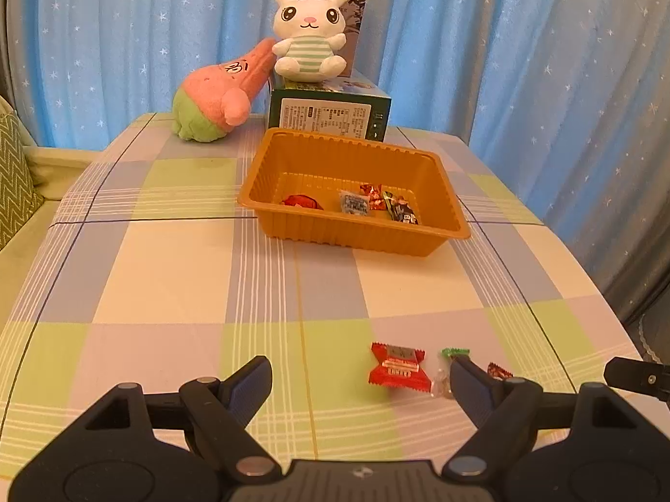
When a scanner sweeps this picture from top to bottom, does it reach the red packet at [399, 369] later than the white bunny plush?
yes
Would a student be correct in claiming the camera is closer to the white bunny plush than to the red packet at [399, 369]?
no
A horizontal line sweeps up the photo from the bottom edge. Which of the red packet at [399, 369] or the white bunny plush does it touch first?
the red packet
